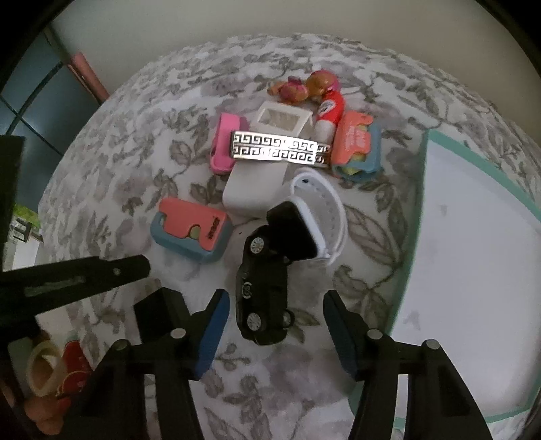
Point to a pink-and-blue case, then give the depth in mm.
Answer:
(192, 233), 147 mm

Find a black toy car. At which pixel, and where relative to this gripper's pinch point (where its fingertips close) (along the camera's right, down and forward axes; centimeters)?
(263, 288), offset (-0.7, -0.8, -1.4)

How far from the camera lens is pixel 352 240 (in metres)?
0.145

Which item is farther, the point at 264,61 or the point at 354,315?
the point at 264,61

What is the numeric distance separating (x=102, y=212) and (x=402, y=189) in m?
0.343

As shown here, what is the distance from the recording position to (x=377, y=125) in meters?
0.155

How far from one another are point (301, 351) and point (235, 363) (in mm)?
49

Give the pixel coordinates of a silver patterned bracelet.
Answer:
(280,152)

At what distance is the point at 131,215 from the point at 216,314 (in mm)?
175

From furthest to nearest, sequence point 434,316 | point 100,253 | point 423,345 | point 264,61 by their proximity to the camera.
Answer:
point 264,61, point 100,253, point 434,316, point 423,345

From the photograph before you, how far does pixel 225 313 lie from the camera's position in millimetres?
107

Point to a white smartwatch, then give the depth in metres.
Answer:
(314, 223), 0.114 metres

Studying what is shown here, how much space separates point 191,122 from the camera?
22.3 centimetres

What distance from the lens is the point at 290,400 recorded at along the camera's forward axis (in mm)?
114

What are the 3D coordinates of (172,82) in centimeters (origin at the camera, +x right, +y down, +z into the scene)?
(-20.9, -32.1, 29.9)

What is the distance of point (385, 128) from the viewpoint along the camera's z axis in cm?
17.2

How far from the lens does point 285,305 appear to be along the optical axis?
12.5 centimetres

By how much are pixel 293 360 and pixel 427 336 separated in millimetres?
100

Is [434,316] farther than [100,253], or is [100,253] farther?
[100,253]

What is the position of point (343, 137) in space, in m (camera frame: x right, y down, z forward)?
(0.057, -0.083, 0.151)

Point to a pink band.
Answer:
[225, 144]

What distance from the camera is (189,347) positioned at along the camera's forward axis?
69mm

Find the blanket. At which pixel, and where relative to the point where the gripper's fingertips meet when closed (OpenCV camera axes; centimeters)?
(135, 142), offset (-21.1, -18.2, 11.0)
